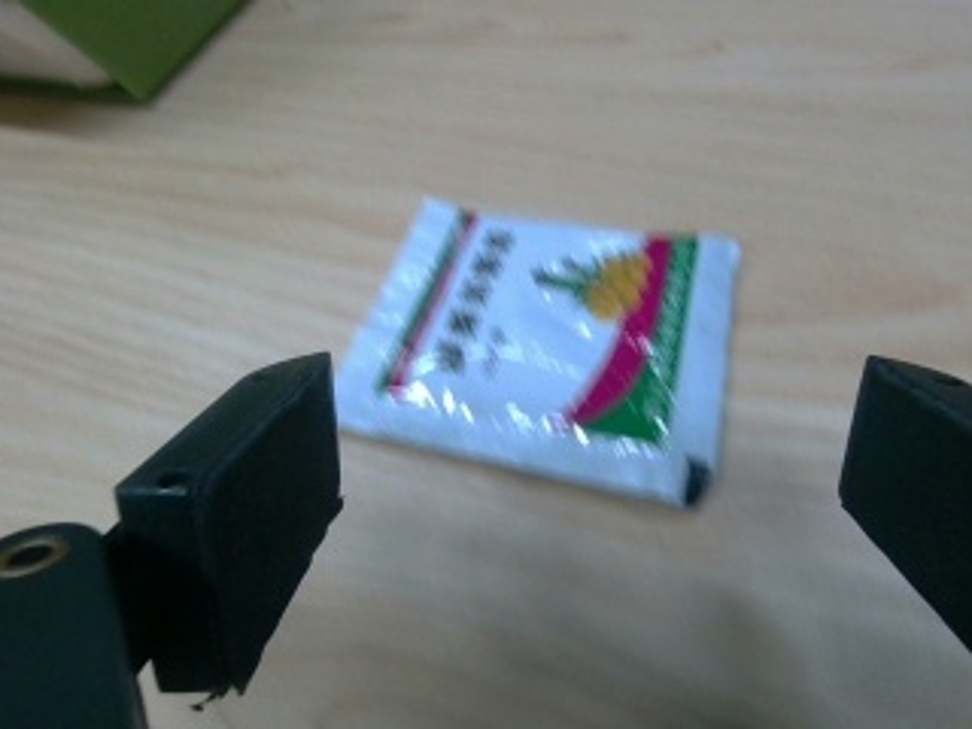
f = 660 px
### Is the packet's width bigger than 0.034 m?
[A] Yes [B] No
[A]

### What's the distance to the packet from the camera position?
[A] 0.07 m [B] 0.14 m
[B]

